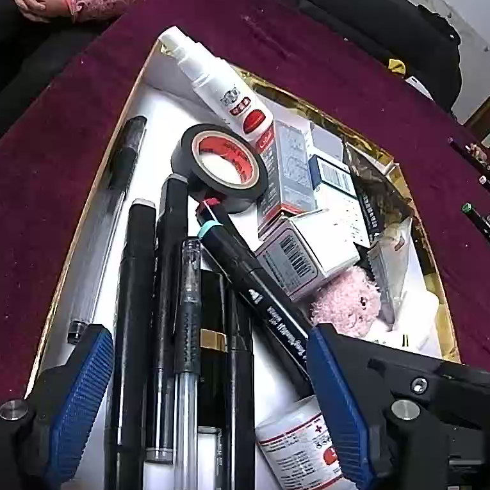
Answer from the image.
Compute the depth of the tape roll in camera coordinates.
(A) 223 millimeters (B) 460 millimeters
Answer:
(A) 223 millimeters
In the real world, how wide is the tape roll?
(A) 91 millimeters (B) 58 millimeters (C) 23 millimeters (D) 36 millimeters
Answer:
(B) 58 millimeters
The white cylindrical bottle at pixel column 216, row 82 and the tape roll at pixel column 237, row 189: distance?
(A) 245 millimeters (B) 442 millimeters (C) 136 millimeters (D) 76 millimeters
Answer:
(D) 76 millimeters
